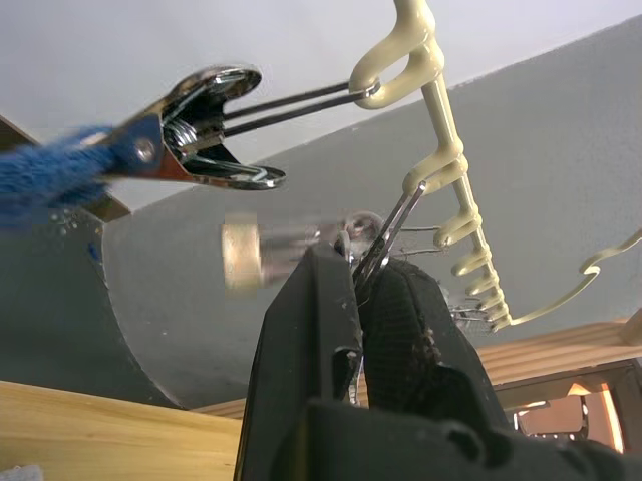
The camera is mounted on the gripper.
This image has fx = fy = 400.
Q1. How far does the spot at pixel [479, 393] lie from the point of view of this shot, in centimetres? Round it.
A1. It's 6 centimetres away.

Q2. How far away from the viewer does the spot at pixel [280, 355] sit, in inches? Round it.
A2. 3 inches.

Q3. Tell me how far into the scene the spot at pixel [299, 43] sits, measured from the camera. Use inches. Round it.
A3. Maybe 26 inches.

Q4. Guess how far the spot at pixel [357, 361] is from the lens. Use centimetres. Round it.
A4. I'd say 6 centimetres.

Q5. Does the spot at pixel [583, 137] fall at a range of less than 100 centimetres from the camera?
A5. yes

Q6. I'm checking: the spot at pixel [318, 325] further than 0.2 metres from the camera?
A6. no

